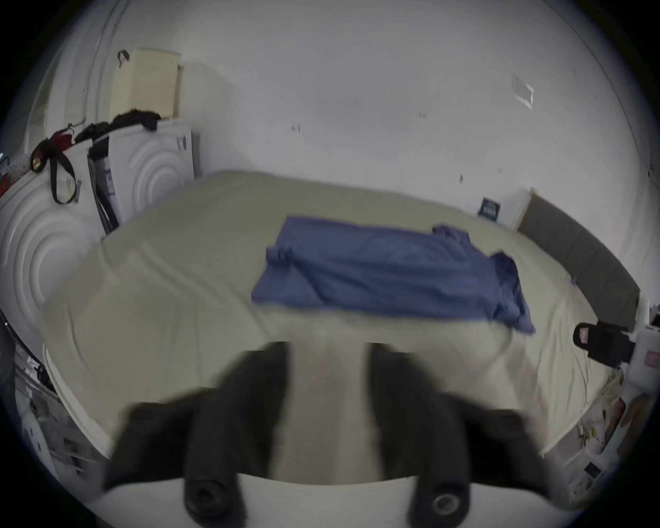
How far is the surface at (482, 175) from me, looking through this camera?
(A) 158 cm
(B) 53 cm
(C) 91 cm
(C) 91 cm
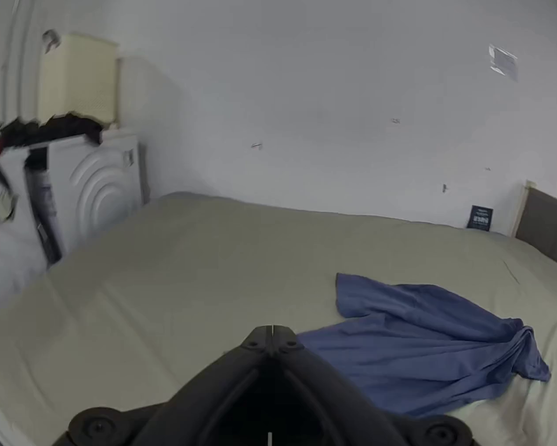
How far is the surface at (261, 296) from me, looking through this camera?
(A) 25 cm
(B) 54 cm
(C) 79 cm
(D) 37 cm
(B) 54 cm
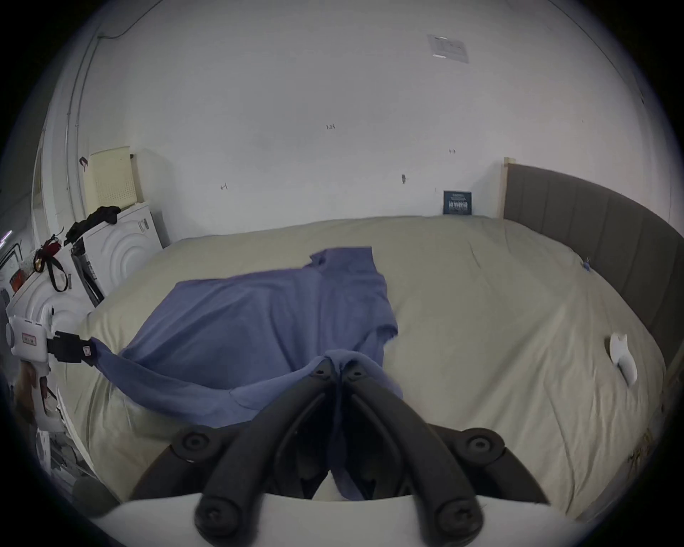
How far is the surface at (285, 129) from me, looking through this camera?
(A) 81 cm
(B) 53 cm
(A) 81 cm
